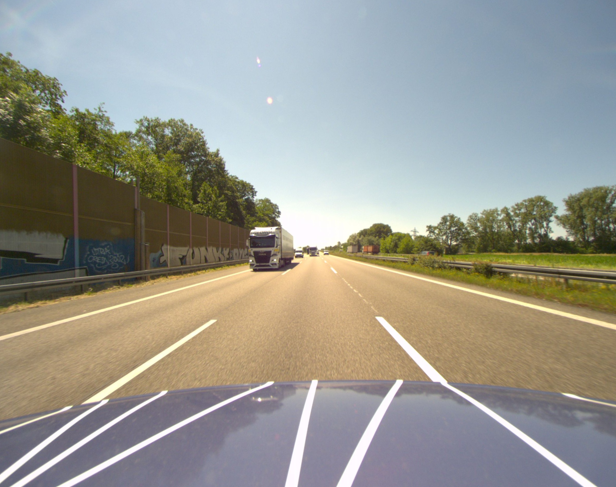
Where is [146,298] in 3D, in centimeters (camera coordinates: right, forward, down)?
(-638, 1004, 218)

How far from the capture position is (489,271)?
35.9ft

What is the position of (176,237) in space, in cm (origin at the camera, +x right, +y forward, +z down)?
(-1214, 2365, -51)

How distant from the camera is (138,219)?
16.2 m

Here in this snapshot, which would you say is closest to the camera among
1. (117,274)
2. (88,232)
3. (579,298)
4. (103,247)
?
(579,298)

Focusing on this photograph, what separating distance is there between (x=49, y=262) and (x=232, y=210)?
5641 cm

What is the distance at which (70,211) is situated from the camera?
1213 cm

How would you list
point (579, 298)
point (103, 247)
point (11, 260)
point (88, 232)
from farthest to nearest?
point (103, 247) → point (88, 232) → point (11, 260) → point (579, 298)

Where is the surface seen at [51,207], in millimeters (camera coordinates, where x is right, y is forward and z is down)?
(-11145, 11343, -1513)

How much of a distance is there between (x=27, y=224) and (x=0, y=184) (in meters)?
1.61

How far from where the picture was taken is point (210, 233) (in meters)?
31.1

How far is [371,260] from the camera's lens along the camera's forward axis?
31915mm

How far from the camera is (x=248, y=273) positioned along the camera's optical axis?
2002 cm

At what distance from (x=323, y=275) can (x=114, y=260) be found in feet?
40.2

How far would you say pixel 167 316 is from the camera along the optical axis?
700 cm

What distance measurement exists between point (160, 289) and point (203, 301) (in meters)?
5.23

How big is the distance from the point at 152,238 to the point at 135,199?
189 inches

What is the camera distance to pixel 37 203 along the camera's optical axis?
10796mm

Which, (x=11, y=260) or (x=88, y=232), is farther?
(x=88, y=232)

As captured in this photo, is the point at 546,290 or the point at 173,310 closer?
the point at 173,310

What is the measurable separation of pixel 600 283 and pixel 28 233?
64.3ft

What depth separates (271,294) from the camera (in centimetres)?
992

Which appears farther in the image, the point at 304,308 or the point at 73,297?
the point at 73,297
